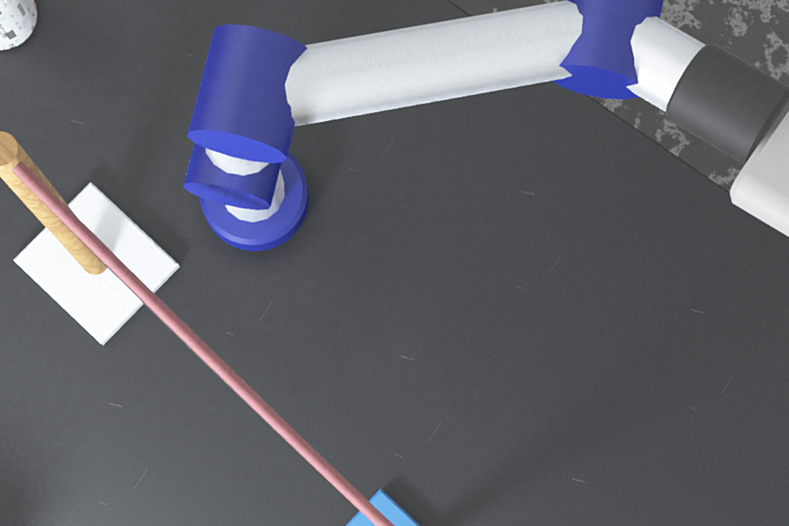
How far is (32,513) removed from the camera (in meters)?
1.67

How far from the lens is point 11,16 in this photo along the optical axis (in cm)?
168.1

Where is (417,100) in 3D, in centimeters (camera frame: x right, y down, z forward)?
(1.7, -11.6, 137.6)

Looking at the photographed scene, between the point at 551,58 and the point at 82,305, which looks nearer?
the point at 551,58

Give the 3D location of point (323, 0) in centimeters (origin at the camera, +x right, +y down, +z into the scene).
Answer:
(-6.5, -24.0, 175.6)

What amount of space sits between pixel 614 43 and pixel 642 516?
1.579 feet

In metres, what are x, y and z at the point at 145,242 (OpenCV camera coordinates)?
(-0.221, -0.018, 1.699)

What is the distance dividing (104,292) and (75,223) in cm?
34.4

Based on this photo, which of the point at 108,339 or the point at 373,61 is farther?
the point at 108,339

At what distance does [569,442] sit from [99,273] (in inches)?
17.23

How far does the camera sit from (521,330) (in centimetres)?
169.6

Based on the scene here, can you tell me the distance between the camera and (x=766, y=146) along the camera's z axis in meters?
1.35

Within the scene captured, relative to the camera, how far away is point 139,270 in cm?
169.4

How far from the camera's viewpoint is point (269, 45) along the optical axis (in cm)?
133.7

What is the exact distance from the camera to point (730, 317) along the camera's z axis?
169.6 centimetres

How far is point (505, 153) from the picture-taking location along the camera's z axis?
172.7cm

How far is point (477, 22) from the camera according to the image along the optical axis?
1.38 m

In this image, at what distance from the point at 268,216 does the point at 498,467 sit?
29.7cm

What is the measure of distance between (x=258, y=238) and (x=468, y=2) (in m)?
0.86

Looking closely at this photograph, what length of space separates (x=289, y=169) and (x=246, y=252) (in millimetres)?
86
